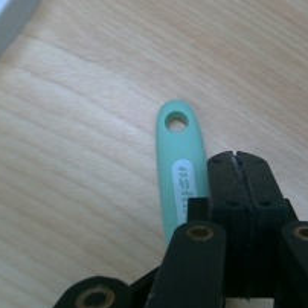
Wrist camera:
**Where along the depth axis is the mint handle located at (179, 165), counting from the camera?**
0.091m

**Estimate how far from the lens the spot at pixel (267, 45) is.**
0.124m

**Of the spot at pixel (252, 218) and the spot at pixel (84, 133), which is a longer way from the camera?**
the spot at pixel (84, 133)

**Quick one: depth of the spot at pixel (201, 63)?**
0.125m

